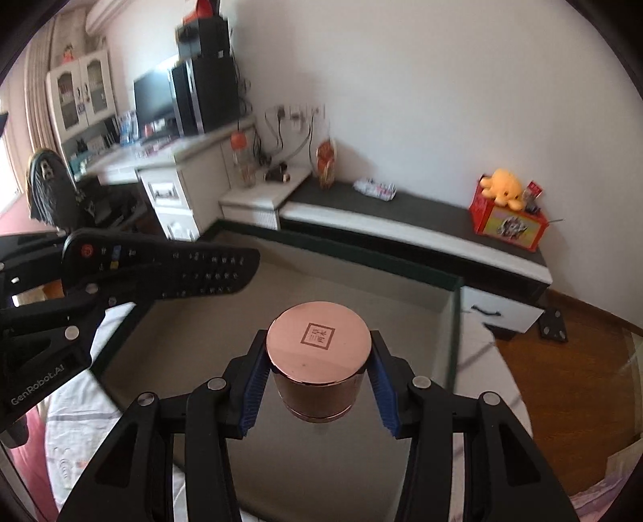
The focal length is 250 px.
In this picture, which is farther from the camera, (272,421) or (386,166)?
(386,166)

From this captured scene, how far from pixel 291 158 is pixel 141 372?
1.196 meters

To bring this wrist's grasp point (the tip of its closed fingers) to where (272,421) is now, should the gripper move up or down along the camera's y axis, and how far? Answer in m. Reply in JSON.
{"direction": "down", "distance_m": 0.081}

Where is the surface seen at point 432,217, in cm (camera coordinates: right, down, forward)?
(47.8, -24.1, 92.7)

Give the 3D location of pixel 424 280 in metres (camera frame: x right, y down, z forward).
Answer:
(0.104, 0.005, 0.223)

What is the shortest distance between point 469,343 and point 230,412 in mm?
234

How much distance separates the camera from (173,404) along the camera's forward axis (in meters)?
0.068

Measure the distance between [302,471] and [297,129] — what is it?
1.232m

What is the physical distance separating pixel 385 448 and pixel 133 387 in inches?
9.55

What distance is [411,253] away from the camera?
0.860 metres

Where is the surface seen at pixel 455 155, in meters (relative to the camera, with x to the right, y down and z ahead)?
(0.600, -0.519, 0.862)

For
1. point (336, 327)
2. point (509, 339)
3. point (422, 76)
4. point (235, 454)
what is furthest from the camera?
point (509, 339)

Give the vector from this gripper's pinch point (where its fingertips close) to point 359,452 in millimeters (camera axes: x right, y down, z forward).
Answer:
(31, 99, 23)

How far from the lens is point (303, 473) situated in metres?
0.143

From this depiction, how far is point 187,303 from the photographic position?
0.256 m

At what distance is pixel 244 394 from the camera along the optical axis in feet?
0.239

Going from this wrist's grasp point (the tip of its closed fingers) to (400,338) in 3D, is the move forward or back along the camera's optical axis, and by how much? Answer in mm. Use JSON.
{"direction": "forward", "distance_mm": 92}

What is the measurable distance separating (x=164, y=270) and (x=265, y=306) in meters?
0.141

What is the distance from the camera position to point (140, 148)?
100.0 cm

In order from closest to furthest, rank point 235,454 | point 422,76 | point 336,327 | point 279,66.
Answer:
point 336,327 → point 235,454 → point 422,76 → point 279,66

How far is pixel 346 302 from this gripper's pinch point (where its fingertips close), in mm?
130

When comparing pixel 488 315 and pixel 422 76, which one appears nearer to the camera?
pixel 422 76

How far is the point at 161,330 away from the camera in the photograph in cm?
22.8

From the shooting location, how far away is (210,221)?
1.017 meters

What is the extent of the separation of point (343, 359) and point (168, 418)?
0.069 metres

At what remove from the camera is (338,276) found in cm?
26.5

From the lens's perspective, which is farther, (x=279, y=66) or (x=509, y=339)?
(x=509, y=339)
